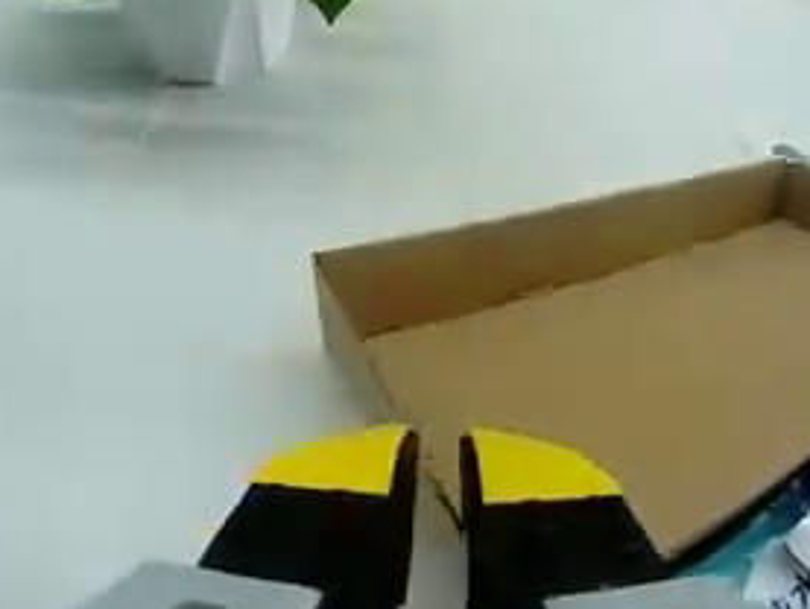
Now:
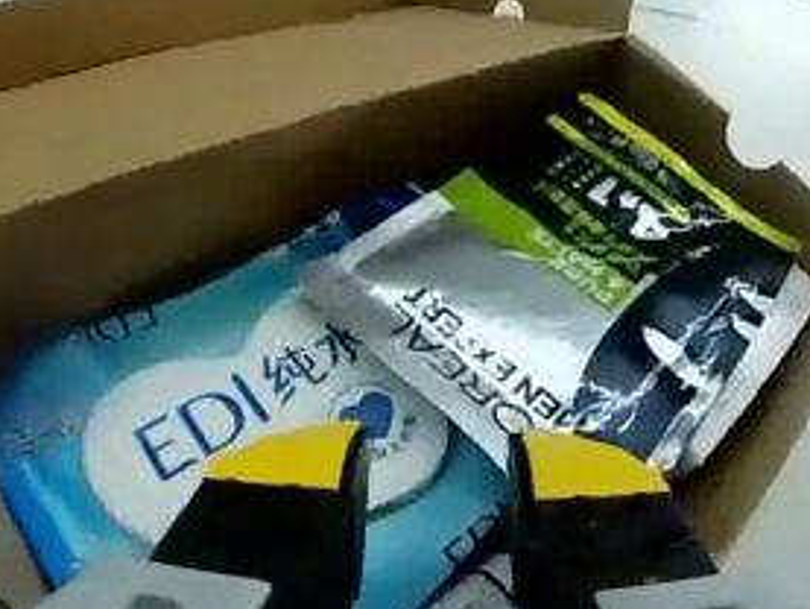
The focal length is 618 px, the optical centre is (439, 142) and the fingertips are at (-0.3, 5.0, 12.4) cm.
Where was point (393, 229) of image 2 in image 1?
out of view
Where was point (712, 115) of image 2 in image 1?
out of view
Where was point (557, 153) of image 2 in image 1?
out of view
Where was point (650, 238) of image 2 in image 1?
out of view
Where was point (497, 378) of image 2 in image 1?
out of view
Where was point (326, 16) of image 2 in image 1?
[711, 234]
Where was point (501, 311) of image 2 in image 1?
out of view
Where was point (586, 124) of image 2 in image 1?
out of view
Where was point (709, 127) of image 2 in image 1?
out of view
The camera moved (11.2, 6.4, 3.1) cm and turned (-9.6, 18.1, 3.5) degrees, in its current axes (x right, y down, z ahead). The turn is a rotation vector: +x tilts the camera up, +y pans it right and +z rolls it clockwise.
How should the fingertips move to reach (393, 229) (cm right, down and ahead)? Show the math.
Same point in image 1: out of view, so can't triangulate
Depth: about 20.0 cm
Right of the camera = (x - centre x) * depth / focal length = (393 - 439) * 20.0 / 618 = -1.5 cm
Down from the camera = (y - centre y) * depth / focal length = (229 - 142) * 20.0 / 618 = 2.8 cm
Offset = (right, down, depth) - fingertips = (-1.5, 2.8, 20.0) - (-0.3, 5.0, 12.4) = (-1.2, -2.2, 7.6) cm
Between the fingers? no
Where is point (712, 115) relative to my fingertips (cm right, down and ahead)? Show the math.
Same point in image 1: out of view, so can't triangulate
Depth: about 24.6 cm
Right of the camera: about 11.7 cm
Down from the camera: about -1.1 cm
Offset = (right, down, depth) - fingertips = (11.7, -1.1, 24.6) - (-0.3, 5.0, 12.4) = (12.0, -6.1, 12.2) cm
Between the fingers? no
